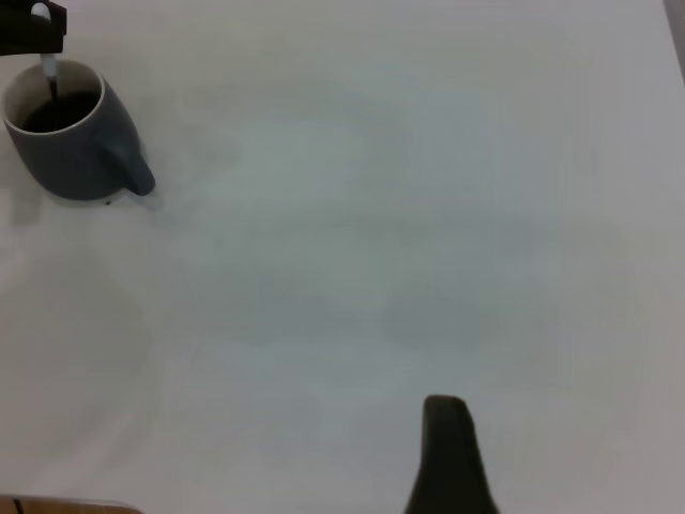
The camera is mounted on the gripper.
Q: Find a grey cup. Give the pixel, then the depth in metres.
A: (75,155), 0.529 m
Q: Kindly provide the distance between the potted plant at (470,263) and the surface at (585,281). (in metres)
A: Potted plant not visible.
